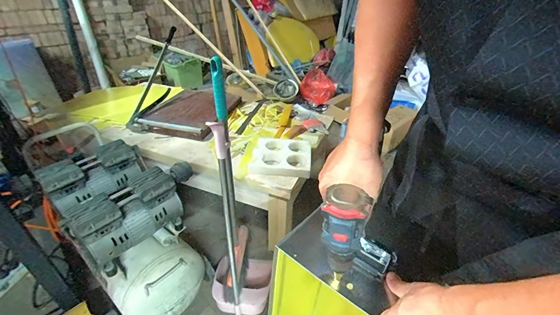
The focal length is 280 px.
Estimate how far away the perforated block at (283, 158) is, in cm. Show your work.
Endpoints: (252, 154), (311, 160)
Real span ≈ 25.0 cm
Span in the image = √((311 − 252)² + (160 − 154)²) = 59 px
Depth = focal length × real span ÷ span in the image = 280 × 25.0 ÷ 59 = 118.6 cm
